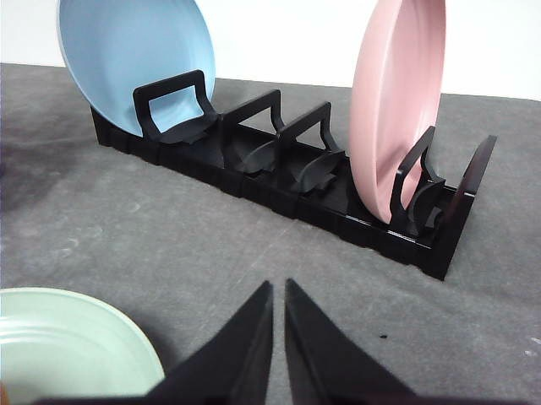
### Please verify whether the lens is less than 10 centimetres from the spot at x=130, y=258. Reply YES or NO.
NO.

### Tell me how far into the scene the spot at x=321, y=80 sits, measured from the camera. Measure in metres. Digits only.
0.693

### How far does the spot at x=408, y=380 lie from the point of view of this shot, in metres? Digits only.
0.227

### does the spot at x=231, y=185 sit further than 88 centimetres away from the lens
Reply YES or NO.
NO.

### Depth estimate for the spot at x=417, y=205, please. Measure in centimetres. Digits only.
33.2

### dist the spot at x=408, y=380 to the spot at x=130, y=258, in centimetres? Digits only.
21.3

